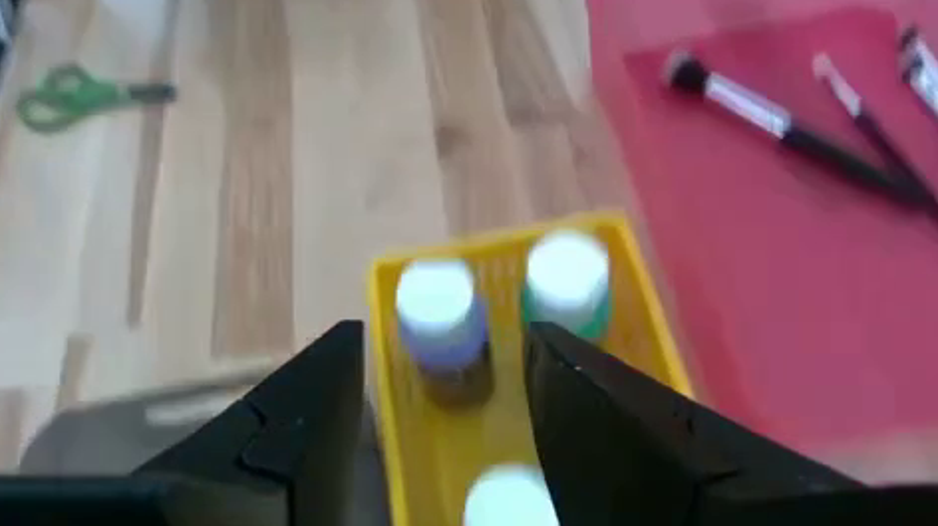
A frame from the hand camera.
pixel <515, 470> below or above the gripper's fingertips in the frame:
below
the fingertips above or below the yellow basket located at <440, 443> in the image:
above
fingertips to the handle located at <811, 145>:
11.9 inches
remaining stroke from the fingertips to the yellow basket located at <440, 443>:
5.8 inches
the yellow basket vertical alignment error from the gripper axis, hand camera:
5.4 inches down
